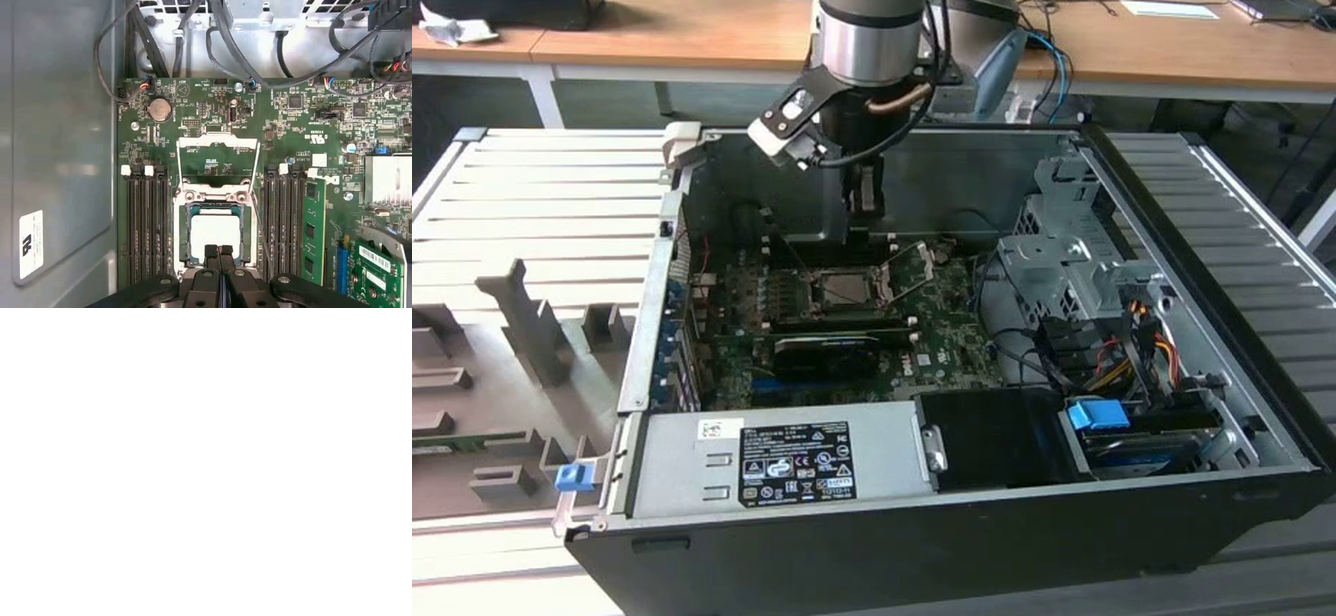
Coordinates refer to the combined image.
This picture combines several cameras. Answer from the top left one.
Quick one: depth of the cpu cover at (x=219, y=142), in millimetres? Approx. 226 millimetres
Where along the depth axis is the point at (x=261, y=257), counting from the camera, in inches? Approx. 9.1 inches
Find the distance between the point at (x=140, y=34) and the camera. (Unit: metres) Approx. 0.241 metres
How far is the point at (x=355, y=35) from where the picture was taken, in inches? Approx. 9.6 inches
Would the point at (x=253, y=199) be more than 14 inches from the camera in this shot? No
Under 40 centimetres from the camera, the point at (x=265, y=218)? Yes
